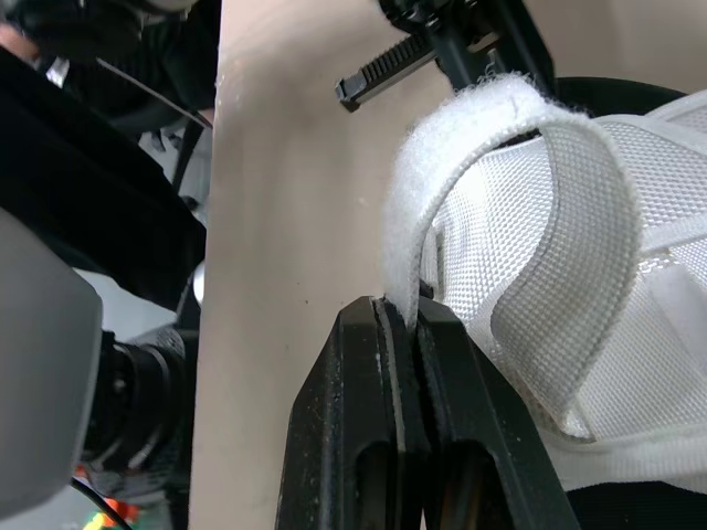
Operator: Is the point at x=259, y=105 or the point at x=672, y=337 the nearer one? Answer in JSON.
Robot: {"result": "point at x=672, y=337"}
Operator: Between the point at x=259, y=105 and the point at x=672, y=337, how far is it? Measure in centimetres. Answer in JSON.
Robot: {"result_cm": 27.1}
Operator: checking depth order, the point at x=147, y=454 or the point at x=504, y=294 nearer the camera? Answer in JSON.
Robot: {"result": "point at x=504, y=294"}
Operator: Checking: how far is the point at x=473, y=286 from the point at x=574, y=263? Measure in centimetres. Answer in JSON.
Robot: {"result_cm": 3.7}
